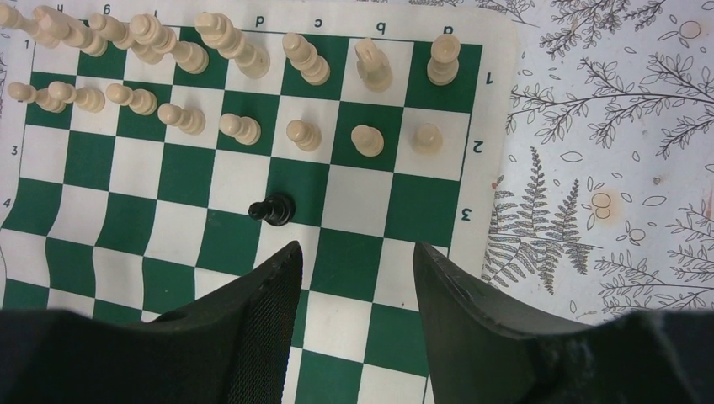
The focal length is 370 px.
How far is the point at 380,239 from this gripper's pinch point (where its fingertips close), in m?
0.06

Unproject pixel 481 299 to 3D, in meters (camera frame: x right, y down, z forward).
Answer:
(0.029, 0.022, 0.087)

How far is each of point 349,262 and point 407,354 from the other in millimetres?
61

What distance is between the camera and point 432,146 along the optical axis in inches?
7.35

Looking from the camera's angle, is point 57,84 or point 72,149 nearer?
point 57,84

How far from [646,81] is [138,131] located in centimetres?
29.5

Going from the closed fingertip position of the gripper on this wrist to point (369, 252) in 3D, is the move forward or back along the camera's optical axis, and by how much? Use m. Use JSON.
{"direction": "forward", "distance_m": 0.058}

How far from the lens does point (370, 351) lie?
0.21 meters

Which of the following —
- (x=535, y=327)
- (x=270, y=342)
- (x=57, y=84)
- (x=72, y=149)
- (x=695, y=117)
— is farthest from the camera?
(x=72, y=149)

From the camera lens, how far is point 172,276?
23.0 cm

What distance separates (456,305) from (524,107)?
5.86 inches

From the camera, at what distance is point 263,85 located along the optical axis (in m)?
0.22

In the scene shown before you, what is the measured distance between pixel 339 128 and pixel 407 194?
54mm

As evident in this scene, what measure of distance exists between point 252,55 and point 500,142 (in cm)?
14.5

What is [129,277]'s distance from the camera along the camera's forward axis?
236 mm

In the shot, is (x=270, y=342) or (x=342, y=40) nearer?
(x=270, y=342)

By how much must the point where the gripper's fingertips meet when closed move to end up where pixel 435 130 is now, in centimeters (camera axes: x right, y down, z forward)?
(3.7, -5.5, 2.7)

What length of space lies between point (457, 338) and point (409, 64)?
0.16m

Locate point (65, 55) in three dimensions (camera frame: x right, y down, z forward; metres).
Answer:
(-0.201, -0.102, 0.245)

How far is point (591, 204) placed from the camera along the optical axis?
0.19 metres

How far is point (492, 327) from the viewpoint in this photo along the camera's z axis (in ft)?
0.21

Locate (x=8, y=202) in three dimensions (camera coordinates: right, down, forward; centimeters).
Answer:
(-24.8, -0.3, 25.4)

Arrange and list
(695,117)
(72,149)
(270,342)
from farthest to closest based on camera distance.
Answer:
(72,149)
(695,117)
(270,342)

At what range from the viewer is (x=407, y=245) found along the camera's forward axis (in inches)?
8.01

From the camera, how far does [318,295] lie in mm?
212

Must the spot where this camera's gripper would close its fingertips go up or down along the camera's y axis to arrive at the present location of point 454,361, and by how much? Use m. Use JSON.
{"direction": "down", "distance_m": 0.018}

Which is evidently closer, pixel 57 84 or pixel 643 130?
pixel 643 130
